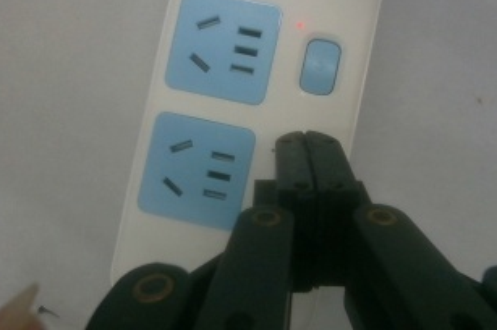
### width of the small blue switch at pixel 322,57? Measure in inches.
0.4 inches.

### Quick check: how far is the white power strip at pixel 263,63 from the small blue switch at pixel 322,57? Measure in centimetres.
2.0 centimetres.

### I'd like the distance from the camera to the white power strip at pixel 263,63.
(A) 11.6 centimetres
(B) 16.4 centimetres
(A)

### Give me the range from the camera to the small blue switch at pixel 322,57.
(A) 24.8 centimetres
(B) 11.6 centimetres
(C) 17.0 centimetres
(B)

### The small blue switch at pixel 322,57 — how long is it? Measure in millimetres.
17 millimetres.

